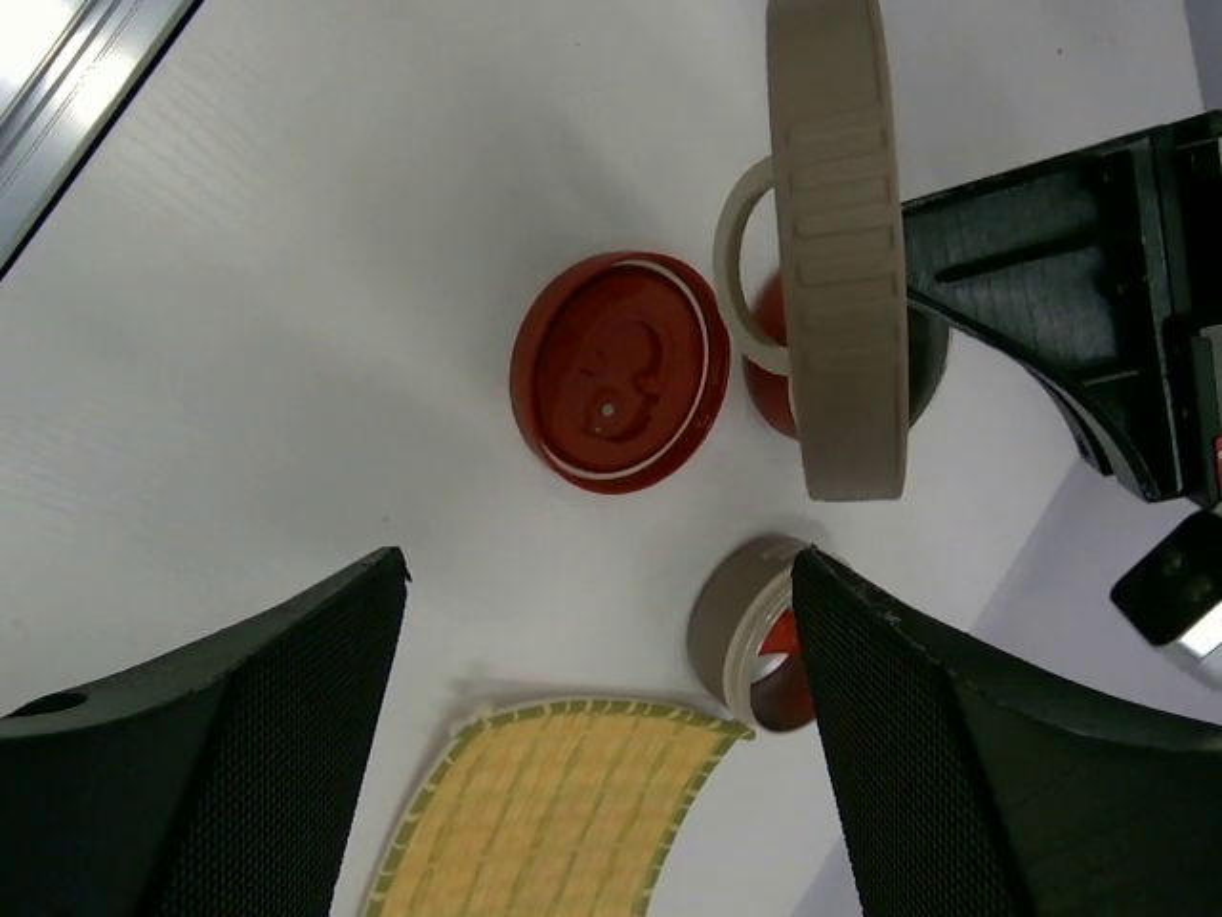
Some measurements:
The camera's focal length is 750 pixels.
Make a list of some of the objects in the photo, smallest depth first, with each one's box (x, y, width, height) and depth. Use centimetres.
- red plastic lid: [510, 252, 221, 243]; 36.4 cm
- yellow cloth: [365, 699, 385, 218]; 44.2 cm

